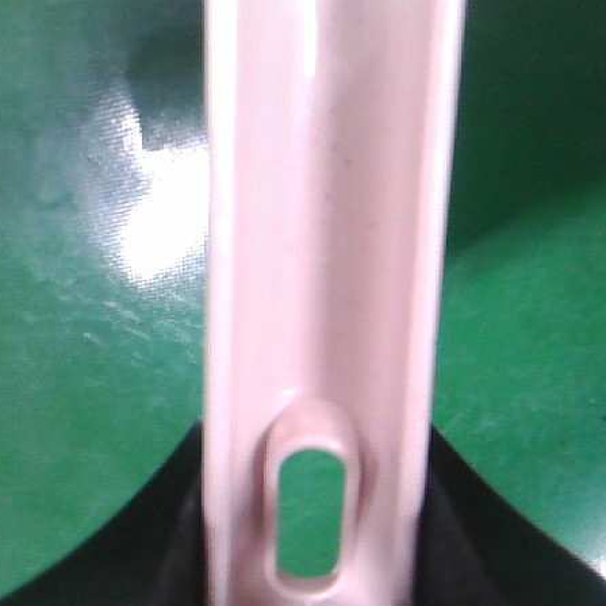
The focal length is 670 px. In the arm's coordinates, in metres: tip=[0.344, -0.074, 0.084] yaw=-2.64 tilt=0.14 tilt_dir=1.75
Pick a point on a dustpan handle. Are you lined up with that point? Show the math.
Dustpan handle: pixel (330, 91)
Going straight down, the gripper lands at: (318, 285)
Offset right in the image ~ 0.001 m
Offset up in the image ~ 0.062 m
Image right, in the arm's axes = (cos(yaw), sin(yaw)) = (cos(-2.64), sin(-2.64)) = (-0.877, -0.481)
Image up, in the arm's axes = (-sin(yaw), cos(yaw)) = (0.481, -0.877)
Move = offset right * image right + offset up * image up = 0.001 * (-0.877, -0.481) + 0.062 * (0.481, -0.877) = (0.029, -0.055) m
Goal = tip + move = (0.344, -0.074) + (0.029, -0.055) = (0.373, -0.129) m
Length of the move = sqrt(0.029**2 + (-0.055)**2) = 0.062 m
Lined up (within 0.02 m)? 0.062 >= 0.02, so no
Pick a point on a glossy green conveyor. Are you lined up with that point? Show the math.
Glossy green conveyor: pixel (598, 369)
Going straight down, the gripper lands at: (318, 285)
Offset right in the image ~ 0.078 m
Offset up in the image ~ -0.021 m
Image right, in the arm's axes = (cos(yaw), sin(yaw)) = (cos(-2.64), sin(-2.64)) = (-0.877, -0.481)
Image up, in the arm's axes = (-sin(yaw), cos(yaw)) = (0.481, -0.877)
Move = offset right * image right + offset up * image up = 0.078 * (-0.877, -0.481) + (-0.021) * (0.481, -0.877) = (-0.079, -0.019) m
Goal = tip + move = (0.344, -0.074) + (-0.079, -0.019) = (0.265, -0.093) m
Length of the move = sqrt((-0.079)**2 + (-0.019)**2) = 0.081 m
Lined up (within 0.02 m)? 0.081 >= 0.02, so no
